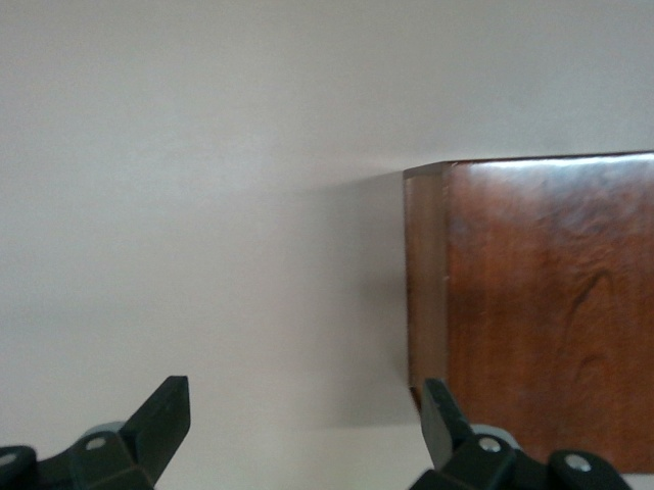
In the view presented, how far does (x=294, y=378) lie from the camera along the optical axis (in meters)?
0.628

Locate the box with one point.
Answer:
[530, 305]

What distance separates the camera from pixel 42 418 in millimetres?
633

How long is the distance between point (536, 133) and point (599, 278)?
0.273 m

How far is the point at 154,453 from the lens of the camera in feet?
0.403

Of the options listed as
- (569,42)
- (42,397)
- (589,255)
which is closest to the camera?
(589,255)

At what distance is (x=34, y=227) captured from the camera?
588 millimetres

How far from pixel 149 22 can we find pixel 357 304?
500mm

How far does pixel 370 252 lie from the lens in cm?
59.9

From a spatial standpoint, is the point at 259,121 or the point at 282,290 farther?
the point at 282,290

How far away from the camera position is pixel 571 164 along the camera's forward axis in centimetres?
37.4

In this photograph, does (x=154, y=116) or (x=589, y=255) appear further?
(x=154, y=116)

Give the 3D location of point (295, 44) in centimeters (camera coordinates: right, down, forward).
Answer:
(-4.8, -28.8, 55.2)

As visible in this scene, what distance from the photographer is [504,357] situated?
1.320ft

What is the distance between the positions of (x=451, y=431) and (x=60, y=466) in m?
0.106

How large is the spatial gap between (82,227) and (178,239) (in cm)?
14.5

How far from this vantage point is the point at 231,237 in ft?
1.946

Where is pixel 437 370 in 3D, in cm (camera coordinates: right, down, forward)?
(12.0, 13.5, 44.0)
